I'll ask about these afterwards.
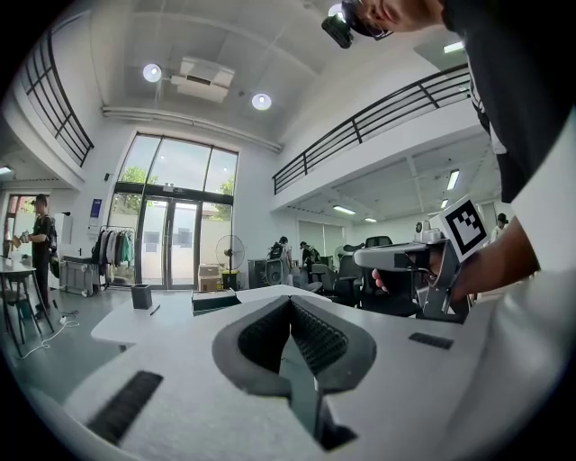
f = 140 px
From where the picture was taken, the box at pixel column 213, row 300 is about 2.2 feet away.
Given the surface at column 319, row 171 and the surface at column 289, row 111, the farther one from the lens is the surface at column 289, row 111.
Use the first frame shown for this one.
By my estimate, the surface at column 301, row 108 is 11.6 feet from the camera.
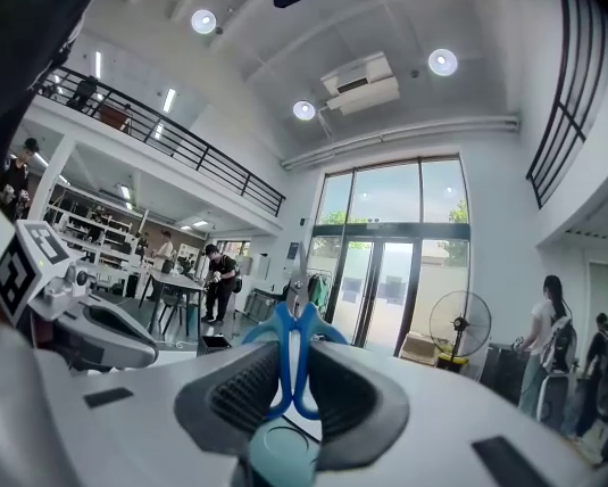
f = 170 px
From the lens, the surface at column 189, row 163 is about 11.8 feet away.
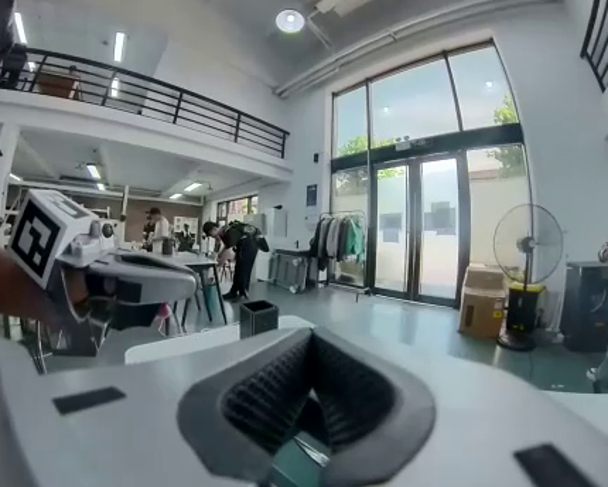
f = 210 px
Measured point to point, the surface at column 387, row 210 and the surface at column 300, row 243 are 6.6 feet apart.
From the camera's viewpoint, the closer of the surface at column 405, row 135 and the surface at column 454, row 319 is the surface at column 454, row 319.
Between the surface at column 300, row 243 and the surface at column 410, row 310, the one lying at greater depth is the surface at column 300, row 243.
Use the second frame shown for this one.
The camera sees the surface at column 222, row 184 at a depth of 12.7 feet.
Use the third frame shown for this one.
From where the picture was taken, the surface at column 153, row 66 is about 12.3 feet away.
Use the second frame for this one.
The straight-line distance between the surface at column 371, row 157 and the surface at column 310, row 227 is 8.0 feet.
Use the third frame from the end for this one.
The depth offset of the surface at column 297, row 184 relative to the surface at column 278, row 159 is -4.1 feet.
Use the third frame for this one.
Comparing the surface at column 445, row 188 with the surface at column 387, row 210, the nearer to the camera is the surface at column 445, row 188.
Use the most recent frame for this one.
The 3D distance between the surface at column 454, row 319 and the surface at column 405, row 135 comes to 10.5 feet.
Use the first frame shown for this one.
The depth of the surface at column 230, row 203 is 13.6 feet.
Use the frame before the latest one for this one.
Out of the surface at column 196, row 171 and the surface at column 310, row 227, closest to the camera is the surface at column 196, row 171.
